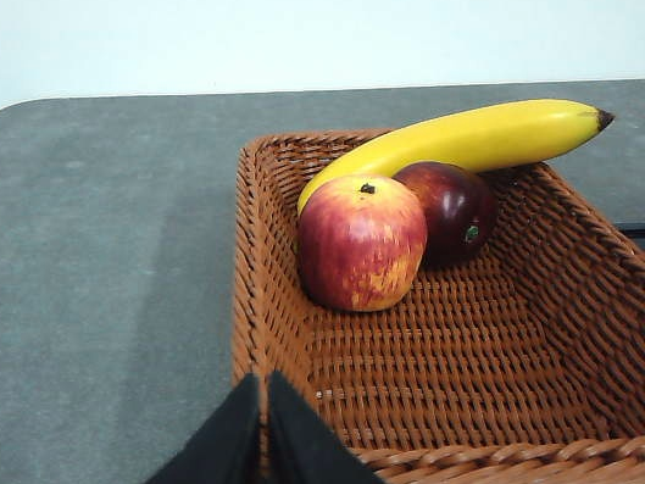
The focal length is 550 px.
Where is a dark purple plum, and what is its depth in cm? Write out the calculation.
Pixel: (452, 211)
Opposite edges: (433, 162), (470, 252)
Size in pixels = √((470 − 433)² + (252 − 162)²) = 97 px
Real size ≈ 6.0 cm
Depth = focal length × real size ÷ size in pixels = 550 × 6.0 ÷ 97 = 34.0 cm
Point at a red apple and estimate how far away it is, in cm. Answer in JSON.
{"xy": [360, 244], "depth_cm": 27.8}
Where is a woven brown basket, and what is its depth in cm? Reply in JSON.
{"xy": [450, 365], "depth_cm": 28.4}
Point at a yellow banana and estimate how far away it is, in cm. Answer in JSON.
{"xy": [463, 140], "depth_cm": 34.9}
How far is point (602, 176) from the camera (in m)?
0.481
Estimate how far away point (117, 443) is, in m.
0.257
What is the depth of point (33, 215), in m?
0.445
